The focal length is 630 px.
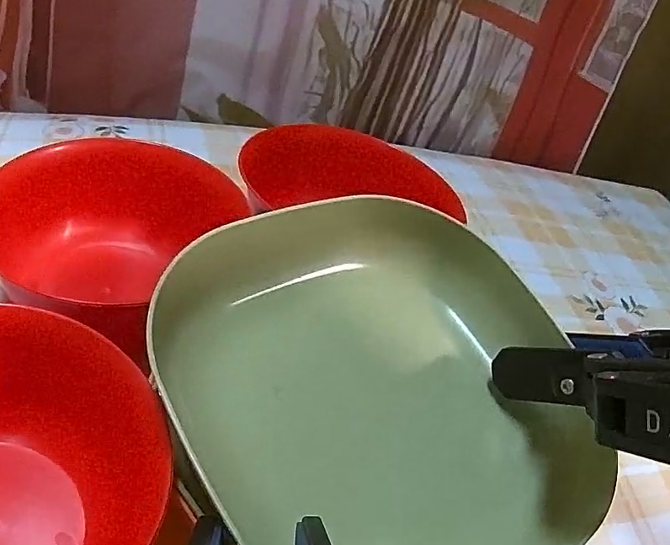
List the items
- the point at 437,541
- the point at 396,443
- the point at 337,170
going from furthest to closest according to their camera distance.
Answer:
the point at 337,170 → the point at 396,443 → the point at 437,541

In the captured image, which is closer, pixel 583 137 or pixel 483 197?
pixel 483 197

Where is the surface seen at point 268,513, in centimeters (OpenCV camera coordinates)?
(-1.8, 6.9, 17.3)

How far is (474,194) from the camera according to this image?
1.523 ft

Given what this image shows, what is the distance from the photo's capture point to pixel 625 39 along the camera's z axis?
0.536 m

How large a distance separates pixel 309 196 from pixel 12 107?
0.302m

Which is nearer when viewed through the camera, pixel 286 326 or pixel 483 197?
pixel 286 326

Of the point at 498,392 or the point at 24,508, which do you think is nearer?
the point at 24,508

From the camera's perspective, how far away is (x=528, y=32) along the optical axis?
51.8 cm

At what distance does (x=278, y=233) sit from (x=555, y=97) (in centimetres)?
44.8

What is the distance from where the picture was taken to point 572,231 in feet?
1.540

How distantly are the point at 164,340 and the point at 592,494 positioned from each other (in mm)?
153

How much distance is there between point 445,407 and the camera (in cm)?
22.0

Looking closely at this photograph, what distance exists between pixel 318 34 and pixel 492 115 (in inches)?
6.96

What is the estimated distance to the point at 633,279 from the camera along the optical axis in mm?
446

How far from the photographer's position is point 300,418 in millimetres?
200

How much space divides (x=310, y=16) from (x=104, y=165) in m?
0.270

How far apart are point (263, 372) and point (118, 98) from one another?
382 millimetres

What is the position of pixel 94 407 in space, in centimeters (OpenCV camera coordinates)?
(-7.8, 4.3, 19.2)

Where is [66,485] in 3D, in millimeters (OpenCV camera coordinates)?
(-91, 71, 192)

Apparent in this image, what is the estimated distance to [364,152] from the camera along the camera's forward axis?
36.2 cm

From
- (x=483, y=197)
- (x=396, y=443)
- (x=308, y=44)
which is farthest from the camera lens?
(x=308, y=44)

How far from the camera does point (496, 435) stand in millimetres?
219
